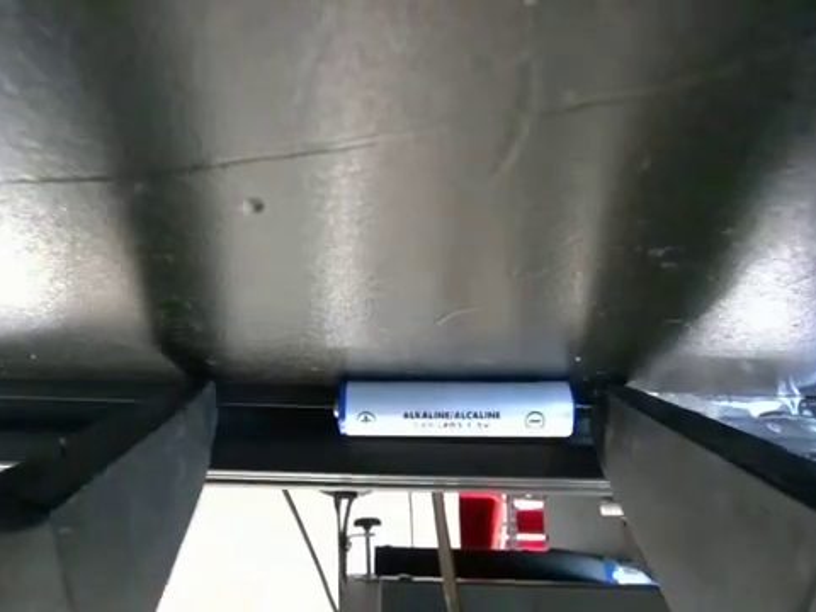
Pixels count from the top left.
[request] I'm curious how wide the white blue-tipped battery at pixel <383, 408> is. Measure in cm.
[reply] Approximately 1.0 cm.
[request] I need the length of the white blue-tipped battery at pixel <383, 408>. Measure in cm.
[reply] Approximately 4.5 cm.
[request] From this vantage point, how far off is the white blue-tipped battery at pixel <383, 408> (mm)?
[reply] Approximately 105 mm.
